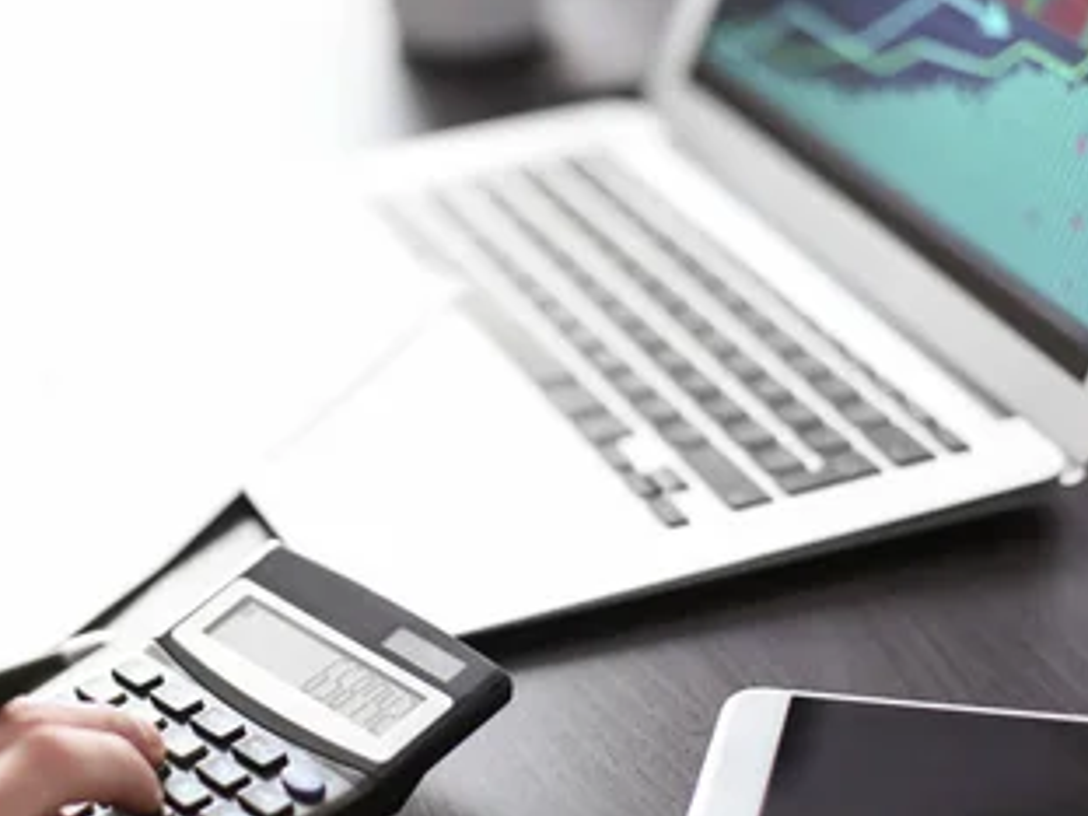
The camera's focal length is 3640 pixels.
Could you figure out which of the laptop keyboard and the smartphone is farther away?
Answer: Given the laptop keyboard and the smartphone, the farther one from the lens is the laptop keyboard.
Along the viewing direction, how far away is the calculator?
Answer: The calculator is at a depth of 0.88 meters.
